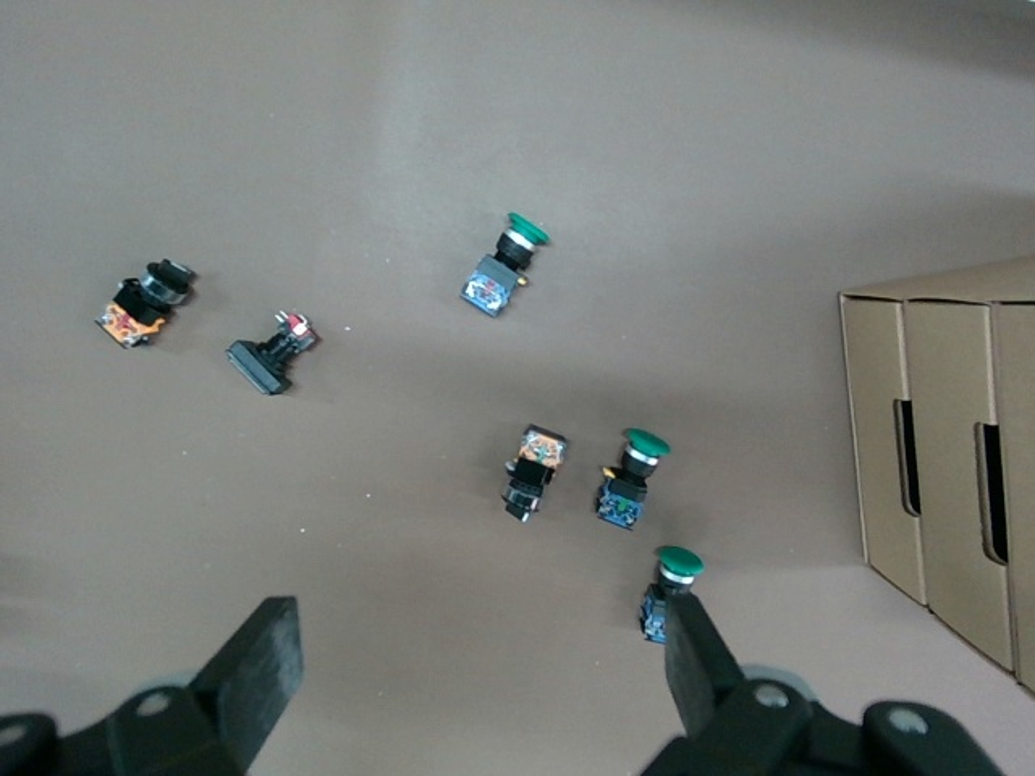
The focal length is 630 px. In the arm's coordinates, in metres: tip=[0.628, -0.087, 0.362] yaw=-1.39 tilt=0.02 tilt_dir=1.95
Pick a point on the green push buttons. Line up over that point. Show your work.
Green push buttons: pixel (646, 479)
Going straight down, the gripper lands at: (513, 408)
Gap right in the image ≈ 0.113 m
Gap up in the image ≈ -0.063 m
Image right, in the arm's axes = (cos(yaw), sin(yaw)) = (cos(-1.39), sin(-1.39)) = (0.180, -0.984)
Image up, in the arm's axes = (-sin(yaw), cos(yaw)) = (0.984, 0.180)
Move = gap right × image right + gap up × image up = 0.113 × (0.180, -0.984) + (-0.063) × (0.984, 0.180) = (-0.042, -0.123) m
Target = tip + move = (0.628, -0.087) + (-0.042, -0.123) = (0.586, -0.210) m
Distance to move = √((-0.042)² + (-0.123)²) = 0.130 m
Lined up before moving (within 0.02 m)? 0.130 ≥ 0.02, so no
